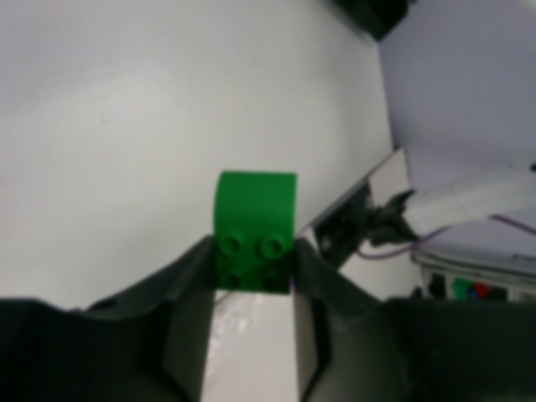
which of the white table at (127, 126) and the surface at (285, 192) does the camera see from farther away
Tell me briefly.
That would be the white table at (127, 126).

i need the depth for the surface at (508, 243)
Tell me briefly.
The camera is 29.2 inches from the surface at (508, 243).

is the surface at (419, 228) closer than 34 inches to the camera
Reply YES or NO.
YES

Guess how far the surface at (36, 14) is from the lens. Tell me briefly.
About 10.9 inches.

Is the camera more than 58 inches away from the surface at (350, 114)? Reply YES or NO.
NO

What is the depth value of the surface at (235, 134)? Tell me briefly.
I'd say 17.3 inches.

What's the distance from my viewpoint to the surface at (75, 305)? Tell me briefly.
12.5 inches from the camera.

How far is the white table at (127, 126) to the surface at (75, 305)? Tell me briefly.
Just about 7.4 inches.

